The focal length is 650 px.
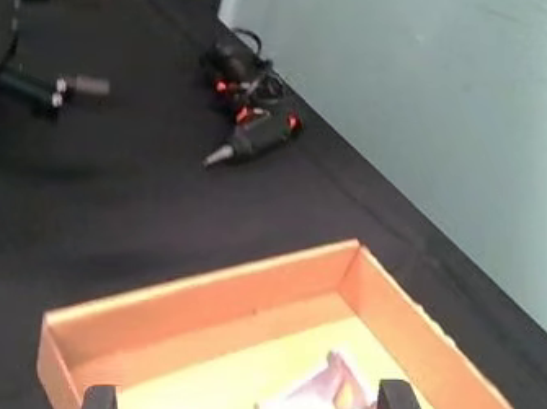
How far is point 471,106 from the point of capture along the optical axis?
0.785 m

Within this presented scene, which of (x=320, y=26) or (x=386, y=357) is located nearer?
(x=386, y=357)

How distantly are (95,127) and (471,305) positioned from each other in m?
0.294

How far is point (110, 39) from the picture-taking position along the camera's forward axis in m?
0.577

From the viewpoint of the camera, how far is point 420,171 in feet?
2.813

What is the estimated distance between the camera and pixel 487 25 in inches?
29.67

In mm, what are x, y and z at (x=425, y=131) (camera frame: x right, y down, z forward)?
(191, -94, 841)

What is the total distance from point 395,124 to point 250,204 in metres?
0.464

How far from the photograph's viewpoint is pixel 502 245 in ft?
2.559

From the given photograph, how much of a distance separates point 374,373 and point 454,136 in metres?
0.494

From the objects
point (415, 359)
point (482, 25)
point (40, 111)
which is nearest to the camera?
point (40, 111)

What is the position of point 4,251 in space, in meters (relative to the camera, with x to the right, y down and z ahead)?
(-0.153, 0.027, 0.352)

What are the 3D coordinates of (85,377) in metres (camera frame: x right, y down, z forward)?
(-0.092, 0.085, 0.309)

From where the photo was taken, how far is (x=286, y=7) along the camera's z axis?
1015mm

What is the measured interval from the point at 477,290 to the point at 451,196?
0.372 meters

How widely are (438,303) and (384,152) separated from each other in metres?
0.477

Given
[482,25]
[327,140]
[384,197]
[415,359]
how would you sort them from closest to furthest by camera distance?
[415,359], [384,197], [327,140], [482,25]

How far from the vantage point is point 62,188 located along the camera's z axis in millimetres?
408

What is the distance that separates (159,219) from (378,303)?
5.78 inches

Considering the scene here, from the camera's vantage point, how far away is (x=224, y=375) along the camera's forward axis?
0.342m

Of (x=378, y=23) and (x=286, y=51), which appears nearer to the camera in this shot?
(x=378, y=23)

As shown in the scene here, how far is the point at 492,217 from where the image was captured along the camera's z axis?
0.784m

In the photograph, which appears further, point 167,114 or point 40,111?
point 167,114
